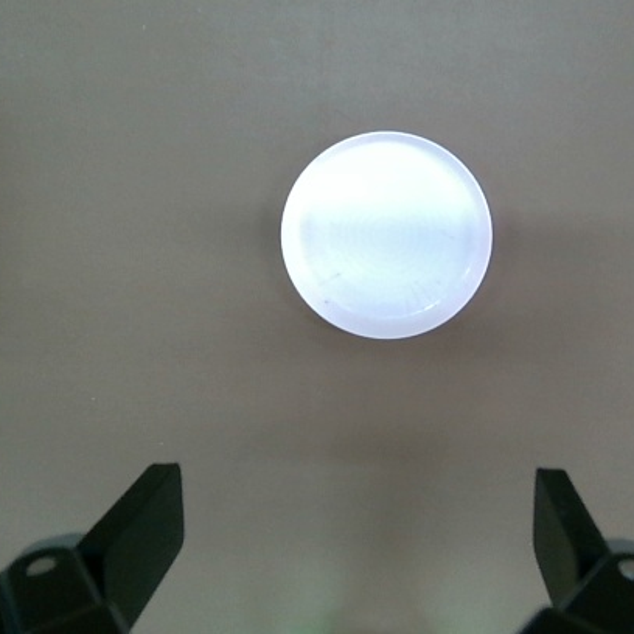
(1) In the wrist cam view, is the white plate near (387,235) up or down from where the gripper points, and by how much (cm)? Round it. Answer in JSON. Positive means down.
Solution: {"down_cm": -4}
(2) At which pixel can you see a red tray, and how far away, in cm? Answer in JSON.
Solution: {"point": null, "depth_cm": null}
